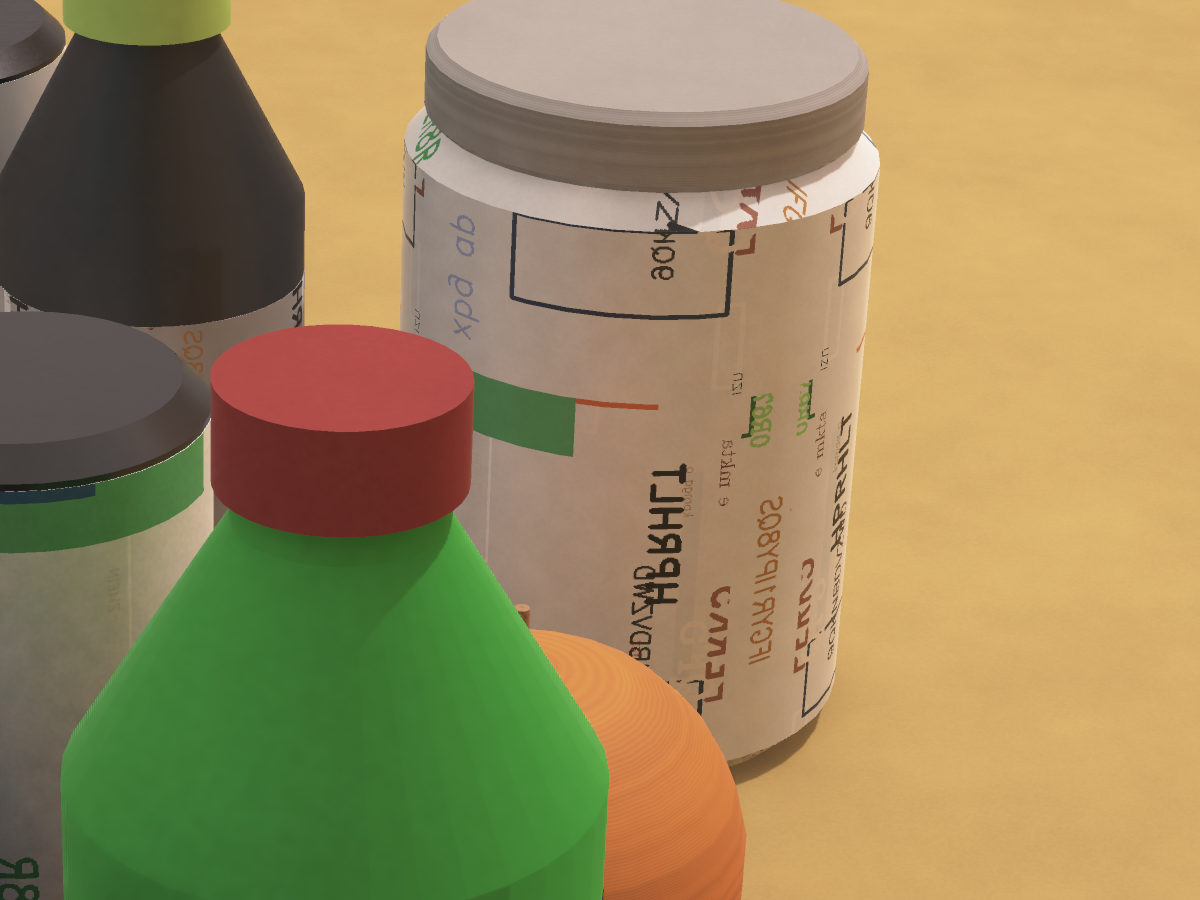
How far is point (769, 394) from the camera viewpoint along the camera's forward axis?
23.04 inches

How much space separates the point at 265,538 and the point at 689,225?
0.210m

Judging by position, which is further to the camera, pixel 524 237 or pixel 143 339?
pixel 524 237

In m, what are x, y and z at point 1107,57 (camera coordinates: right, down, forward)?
(0.161, -0.125, 1.034)

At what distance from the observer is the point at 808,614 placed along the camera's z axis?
616mm

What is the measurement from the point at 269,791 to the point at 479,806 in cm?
2.4

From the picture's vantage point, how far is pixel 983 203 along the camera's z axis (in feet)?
2.985

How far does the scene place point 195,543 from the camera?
1.482 ft

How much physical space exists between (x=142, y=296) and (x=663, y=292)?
3.63 inches

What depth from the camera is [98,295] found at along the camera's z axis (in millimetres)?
576

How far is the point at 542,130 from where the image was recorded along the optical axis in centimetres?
56.5

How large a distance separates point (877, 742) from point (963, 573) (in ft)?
0.255

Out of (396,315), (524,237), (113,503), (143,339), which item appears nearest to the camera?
(113,503)

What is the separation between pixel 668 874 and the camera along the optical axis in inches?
19.69

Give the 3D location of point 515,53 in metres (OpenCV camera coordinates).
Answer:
(-0.015, -0.071, 0.586)

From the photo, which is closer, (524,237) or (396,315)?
(524,237)

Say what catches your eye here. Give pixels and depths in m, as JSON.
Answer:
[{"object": "jar", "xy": [655, 326], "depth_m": 0.572}]

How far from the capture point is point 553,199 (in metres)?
0.568
